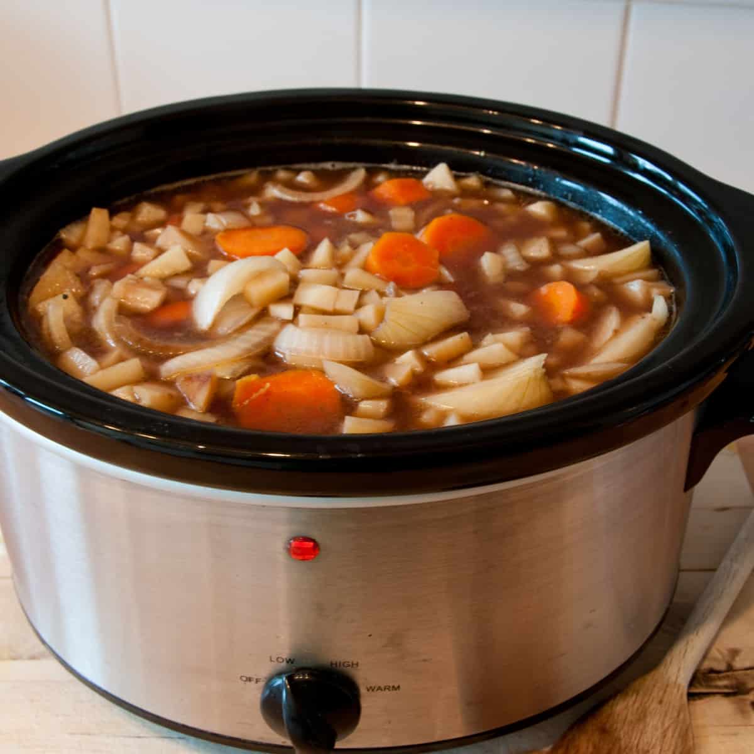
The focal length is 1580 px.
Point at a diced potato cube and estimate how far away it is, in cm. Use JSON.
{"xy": [329, 322], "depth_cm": 61.9}
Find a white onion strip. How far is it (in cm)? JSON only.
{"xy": [225, 350], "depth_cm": 60.2}
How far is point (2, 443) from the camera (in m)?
0.551
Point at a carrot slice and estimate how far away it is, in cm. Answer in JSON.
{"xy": [288, 403], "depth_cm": 57.1}
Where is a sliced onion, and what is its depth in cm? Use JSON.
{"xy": [499, 393], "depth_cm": 56.2}
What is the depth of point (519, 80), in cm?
86.2
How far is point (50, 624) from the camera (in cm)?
58.9
